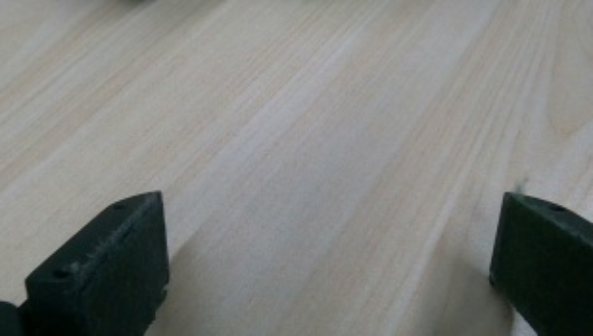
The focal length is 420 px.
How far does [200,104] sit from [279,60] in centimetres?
3.0

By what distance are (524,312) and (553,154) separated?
0.199 ft

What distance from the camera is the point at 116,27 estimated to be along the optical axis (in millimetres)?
147

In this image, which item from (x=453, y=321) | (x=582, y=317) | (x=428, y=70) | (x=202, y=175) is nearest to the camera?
(x=582, y=317)

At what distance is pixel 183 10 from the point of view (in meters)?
0.15

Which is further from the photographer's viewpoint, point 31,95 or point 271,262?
point 31,95

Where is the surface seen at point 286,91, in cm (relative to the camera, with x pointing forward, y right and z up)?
(13.2, -0.3, 2.4)

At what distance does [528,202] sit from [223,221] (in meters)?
0.07

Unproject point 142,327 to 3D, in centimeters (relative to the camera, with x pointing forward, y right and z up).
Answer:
(7.7, -2.9, -3.0)

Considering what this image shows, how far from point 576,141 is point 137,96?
0.13 metres

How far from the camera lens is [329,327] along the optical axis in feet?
0.32

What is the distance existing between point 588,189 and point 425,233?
1.93 inches

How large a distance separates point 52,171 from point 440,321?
11.1 centimetres

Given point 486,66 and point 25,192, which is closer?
point 25,192

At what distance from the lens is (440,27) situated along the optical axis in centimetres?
14.8

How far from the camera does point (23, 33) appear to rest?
14.5 cm

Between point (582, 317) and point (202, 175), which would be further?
point (202, 175)

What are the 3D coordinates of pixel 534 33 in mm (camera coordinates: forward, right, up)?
(147, 82, 46)

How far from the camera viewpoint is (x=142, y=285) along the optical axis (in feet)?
0.26

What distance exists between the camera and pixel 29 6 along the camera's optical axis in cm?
15.2

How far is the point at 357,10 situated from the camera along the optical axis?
15.2 cm

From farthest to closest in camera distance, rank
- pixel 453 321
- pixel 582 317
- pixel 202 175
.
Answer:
pixel 202 175
pixel 453 321
pixel 582 317

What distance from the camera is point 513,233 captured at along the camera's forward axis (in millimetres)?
82
